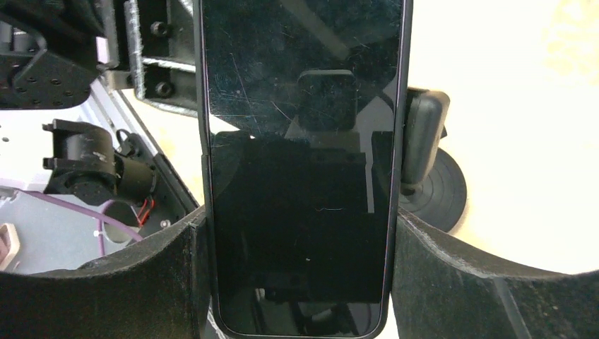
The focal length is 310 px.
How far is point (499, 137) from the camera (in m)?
0.31
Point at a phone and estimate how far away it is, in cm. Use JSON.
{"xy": [302, 59], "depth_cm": 10.2}
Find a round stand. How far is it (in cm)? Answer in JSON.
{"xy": [435, 203], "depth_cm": 30.7}
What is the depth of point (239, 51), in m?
0.10
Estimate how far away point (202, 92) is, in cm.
10.6
